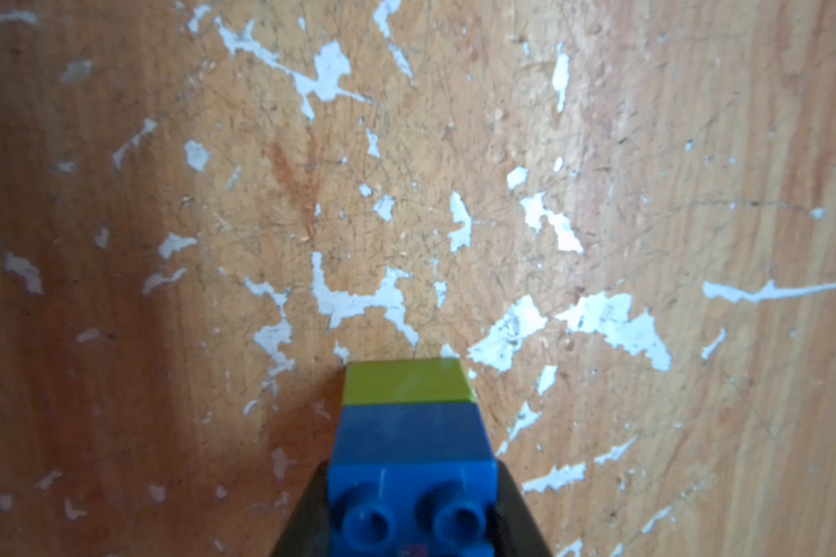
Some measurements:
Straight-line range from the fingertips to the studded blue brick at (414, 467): 3 centimeters.
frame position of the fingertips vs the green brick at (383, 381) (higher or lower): Lower.
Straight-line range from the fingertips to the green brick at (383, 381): 2 centimeters.
